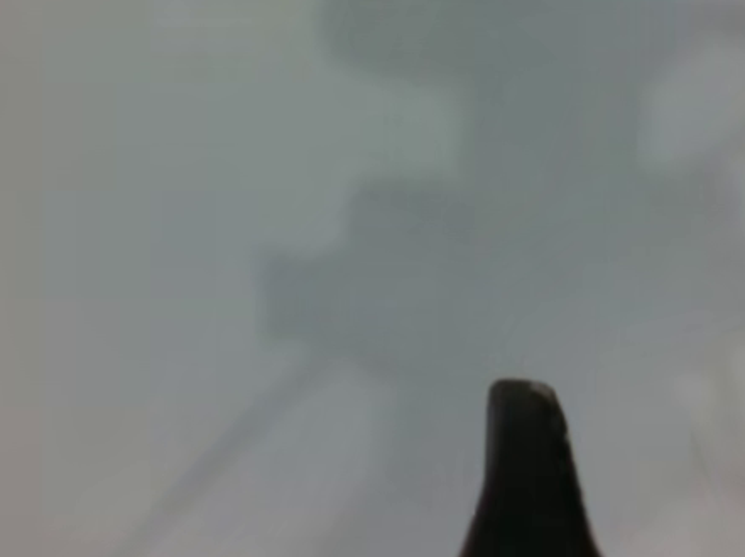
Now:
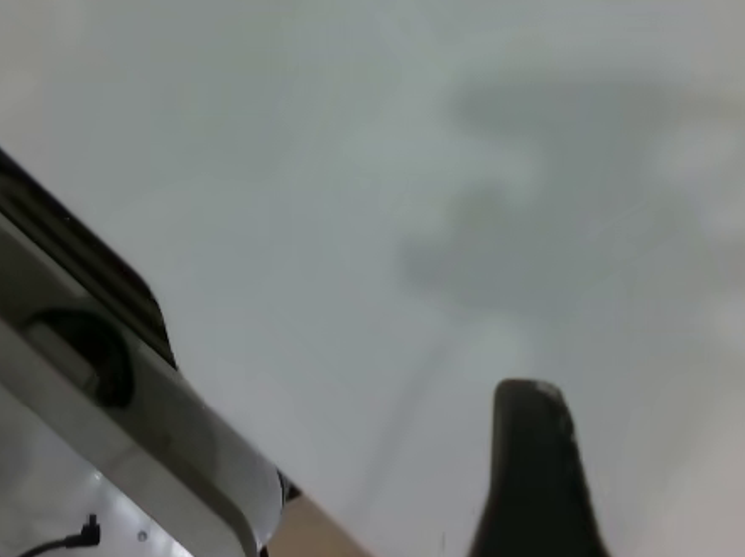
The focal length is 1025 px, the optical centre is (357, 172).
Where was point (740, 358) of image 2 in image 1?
[317, 273]
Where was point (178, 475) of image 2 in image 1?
out of view
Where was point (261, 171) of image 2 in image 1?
out of view
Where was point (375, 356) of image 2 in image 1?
out of view
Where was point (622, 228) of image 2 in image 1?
[116, 49]
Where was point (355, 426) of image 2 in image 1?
out of view
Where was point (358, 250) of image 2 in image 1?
out of view
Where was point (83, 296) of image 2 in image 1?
out of view
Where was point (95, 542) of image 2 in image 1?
out of view
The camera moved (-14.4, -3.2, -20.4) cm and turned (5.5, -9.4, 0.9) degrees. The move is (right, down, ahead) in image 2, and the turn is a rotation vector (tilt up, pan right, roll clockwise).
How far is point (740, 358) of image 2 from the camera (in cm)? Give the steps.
Match in image 1: (317, 273)
Lens distortion: small
Corrected for the turn = (317, 273) rotated by (-5.5, 9.4, -0.9) degrees = (489, 374)
Parallax in x = 489 − 740 = -251 px
Pixels from centre = 489 − 357 = 132 px
Depth = (focal length × move right − pixels from centre × move ahead) ÷ parallax = (1025 × (-14.4) − 132 × (-20.4)) ÷ (-251) = (-14760 − (-2692.8)) ÷ (-251) = -12067.2 ÷ (-251) = 48.1 cm
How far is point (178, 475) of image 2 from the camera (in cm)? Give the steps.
Match in image 1: out of view, so can't triangulate
Depth by eye ≈ 82.9 cm
